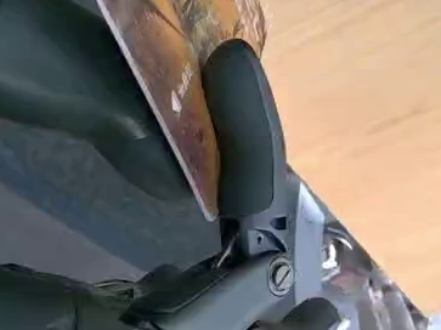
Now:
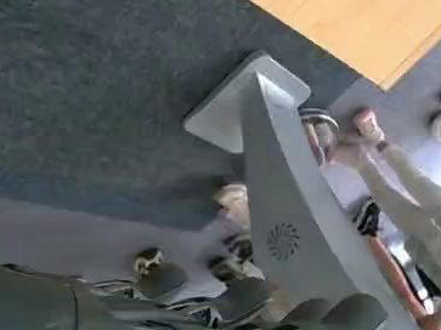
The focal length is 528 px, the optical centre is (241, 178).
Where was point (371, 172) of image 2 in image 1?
[366, 307]
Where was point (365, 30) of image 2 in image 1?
[431, 271]
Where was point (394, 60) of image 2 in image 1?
out of view
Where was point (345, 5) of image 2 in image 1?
[424, 249]
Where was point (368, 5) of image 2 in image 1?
out of view
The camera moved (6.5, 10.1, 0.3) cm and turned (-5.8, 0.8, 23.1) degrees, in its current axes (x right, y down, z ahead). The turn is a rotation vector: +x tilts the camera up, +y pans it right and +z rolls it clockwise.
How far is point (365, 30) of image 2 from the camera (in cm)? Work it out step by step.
Same point in image 1: (431, 271)
Lens distortion: small
Without the rotation = (431, 271) rotated by (5.8, -0.8, -23.1) degrees = (432, 138)
Shift in y = 138 - 30 = 108 px
Pixels from centre = 138 - 178 = -40 px
Depth = (focal length * move down - pixels from centre * move ahead) / shift = (528 * 10.1 - (-40) * 0.3) / 108 = (5332.8 - (-12)) / 108 = 5344.8 / 108 = 49.5 cm
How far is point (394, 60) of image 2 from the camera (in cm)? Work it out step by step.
Same point in image 1: out of view, so can't triangulate
Depth ~ 53.9 cm
